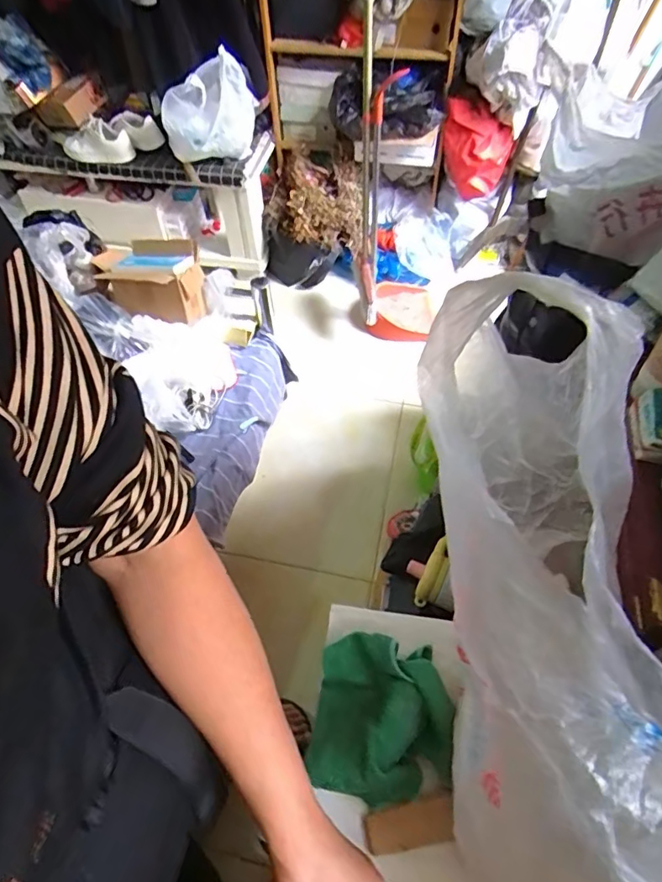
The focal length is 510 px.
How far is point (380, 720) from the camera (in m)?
0.409
